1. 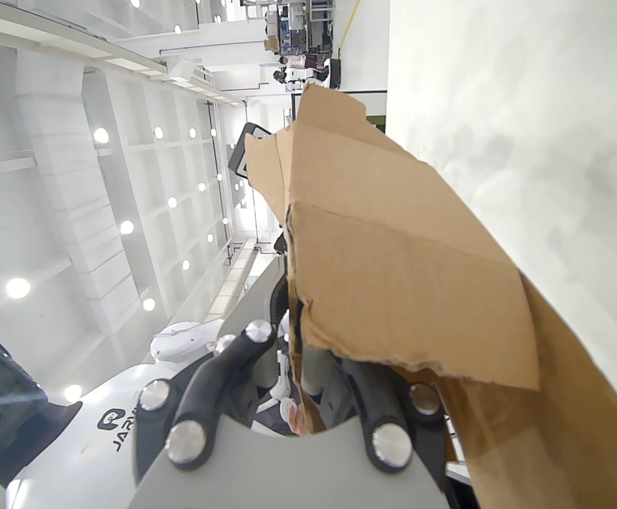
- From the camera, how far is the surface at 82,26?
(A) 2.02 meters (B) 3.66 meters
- B
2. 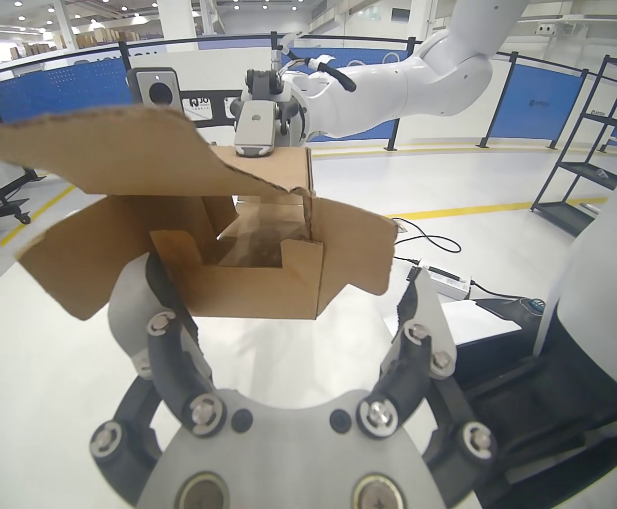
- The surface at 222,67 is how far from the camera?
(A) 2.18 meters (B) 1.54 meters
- A
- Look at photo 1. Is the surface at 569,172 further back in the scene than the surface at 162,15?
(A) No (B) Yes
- A
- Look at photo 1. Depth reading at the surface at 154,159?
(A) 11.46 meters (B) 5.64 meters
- B
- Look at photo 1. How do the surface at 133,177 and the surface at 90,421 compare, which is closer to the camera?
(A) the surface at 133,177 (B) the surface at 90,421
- B
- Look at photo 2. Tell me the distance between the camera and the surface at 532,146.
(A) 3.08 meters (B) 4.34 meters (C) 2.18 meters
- A
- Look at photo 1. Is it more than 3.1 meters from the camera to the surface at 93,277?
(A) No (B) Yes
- B
